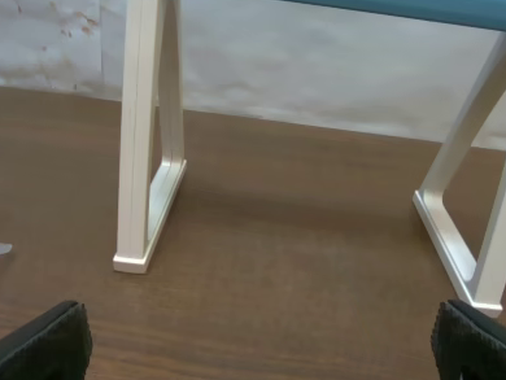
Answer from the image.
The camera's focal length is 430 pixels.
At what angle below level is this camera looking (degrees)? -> 33
